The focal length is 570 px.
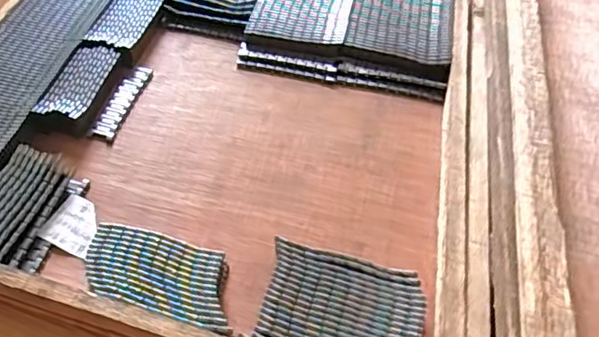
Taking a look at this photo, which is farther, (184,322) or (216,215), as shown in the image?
(216,215)

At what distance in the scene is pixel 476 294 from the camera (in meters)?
0.341

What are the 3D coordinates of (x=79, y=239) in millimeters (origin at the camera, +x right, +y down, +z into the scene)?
(-144, 47, 354)

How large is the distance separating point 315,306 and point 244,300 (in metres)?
0.043

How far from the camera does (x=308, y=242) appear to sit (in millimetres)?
376

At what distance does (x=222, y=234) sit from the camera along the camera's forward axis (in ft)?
1.214

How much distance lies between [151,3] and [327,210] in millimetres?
254

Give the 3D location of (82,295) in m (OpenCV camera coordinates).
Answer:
(-0.123, 0.072, 0.309)

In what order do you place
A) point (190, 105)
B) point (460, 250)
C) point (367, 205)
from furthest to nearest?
point (190, 105) → point (367, 205) → point (460, 250)

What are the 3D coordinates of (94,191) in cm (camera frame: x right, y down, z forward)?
(-14.3, 1.6, 37.8)

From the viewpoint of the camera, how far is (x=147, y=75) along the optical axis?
458 millimetres

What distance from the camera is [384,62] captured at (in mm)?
475

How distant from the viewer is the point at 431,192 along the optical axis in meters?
0.406

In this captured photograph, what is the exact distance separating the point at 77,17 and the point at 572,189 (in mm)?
389

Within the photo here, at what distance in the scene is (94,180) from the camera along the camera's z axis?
382 millimetres

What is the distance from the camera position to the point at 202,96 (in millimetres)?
450

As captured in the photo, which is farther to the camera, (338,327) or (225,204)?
(225,204)

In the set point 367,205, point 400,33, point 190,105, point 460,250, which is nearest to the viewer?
point 460,250

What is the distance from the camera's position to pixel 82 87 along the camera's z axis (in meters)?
0.416

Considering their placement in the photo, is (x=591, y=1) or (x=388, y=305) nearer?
(x=388, y=305)

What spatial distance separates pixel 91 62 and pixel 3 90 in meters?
0.073

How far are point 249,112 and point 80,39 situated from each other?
0.518 ft

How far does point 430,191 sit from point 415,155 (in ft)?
0.108
